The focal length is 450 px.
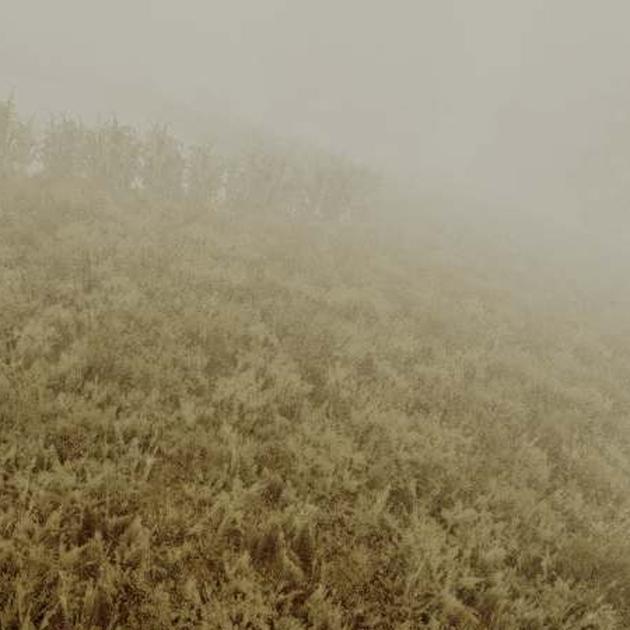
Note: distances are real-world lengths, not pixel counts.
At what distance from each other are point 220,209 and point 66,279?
5.52m

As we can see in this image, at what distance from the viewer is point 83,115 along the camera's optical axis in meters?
23.6

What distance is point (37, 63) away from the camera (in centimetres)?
3275

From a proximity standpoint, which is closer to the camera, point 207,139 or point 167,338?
point 167,338

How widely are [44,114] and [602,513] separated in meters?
26.3

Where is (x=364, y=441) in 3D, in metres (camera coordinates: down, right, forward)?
(1.25, 0.47, 4.78)

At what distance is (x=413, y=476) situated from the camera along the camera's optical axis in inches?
177

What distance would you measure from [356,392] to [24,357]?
3.47 meters

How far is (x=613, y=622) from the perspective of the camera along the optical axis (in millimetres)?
3639

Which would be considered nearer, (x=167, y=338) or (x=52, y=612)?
(x=52, y=612)

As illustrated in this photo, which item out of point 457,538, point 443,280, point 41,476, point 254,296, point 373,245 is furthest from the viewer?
point 373,245

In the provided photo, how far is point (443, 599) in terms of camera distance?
316 cm

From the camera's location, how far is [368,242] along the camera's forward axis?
40.0 ft

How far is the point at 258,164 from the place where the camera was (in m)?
12.6

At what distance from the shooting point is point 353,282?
923cm

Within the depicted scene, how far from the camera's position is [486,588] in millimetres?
3842

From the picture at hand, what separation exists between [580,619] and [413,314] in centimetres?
488

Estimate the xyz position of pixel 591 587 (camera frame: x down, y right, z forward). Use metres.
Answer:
(2.12, 2.15, 4.10)

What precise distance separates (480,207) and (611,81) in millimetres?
17176

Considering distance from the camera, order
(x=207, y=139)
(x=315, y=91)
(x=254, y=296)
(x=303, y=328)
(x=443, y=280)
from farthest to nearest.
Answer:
(x=315, y=91)
(x=207, y=139)
(x=443, y=280)
(x=254, y=296)
(x=303, y=328)

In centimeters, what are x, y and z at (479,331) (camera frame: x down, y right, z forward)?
(22, 273, 805)

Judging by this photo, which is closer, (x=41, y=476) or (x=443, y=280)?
(x=41, y=476)
